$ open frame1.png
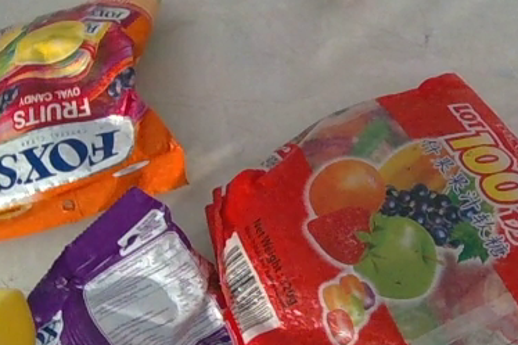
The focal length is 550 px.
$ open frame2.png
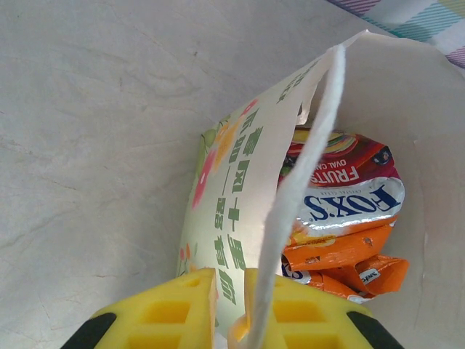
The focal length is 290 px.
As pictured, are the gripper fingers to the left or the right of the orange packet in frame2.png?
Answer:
Left.
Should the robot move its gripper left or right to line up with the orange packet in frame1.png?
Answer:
Left.
